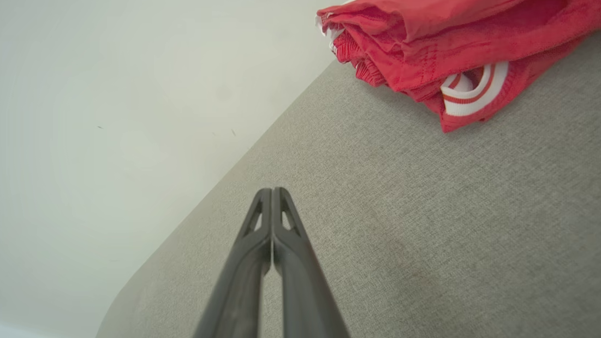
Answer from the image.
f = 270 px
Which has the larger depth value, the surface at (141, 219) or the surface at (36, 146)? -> I think the surface at (141, 219).
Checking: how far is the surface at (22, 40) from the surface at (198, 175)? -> My estimate is 445 millimetres.
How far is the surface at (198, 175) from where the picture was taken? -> About 691 millimetres.
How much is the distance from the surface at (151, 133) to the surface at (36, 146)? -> Roughly 271 millimetres in a straight line.
